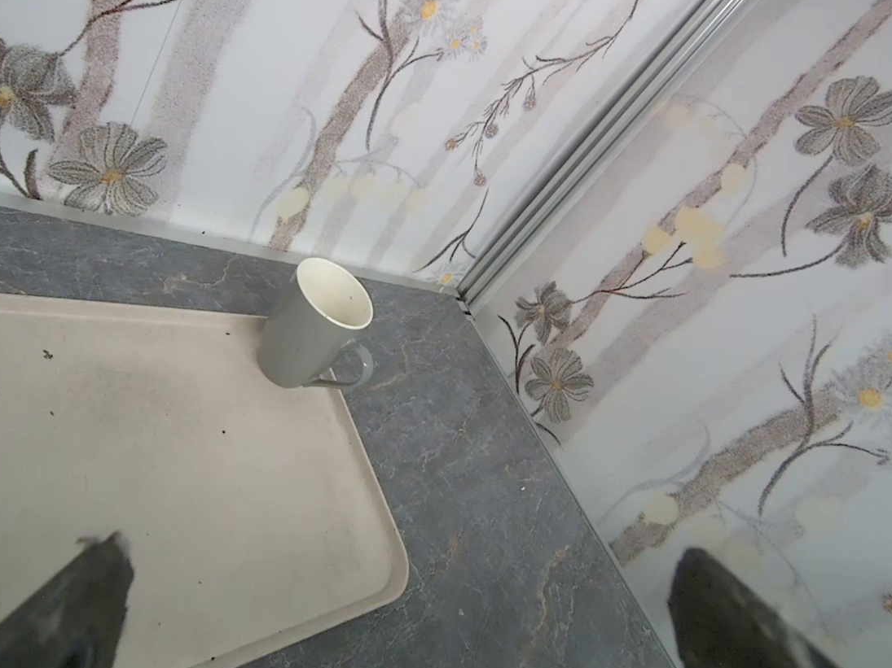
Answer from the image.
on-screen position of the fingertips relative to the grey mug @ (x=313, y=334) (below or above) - Below.
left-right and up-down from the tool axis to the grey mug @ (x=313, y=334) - Left 0.068 m; down 0.180 m.
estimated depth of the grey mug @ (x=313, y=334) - 0.475 m.
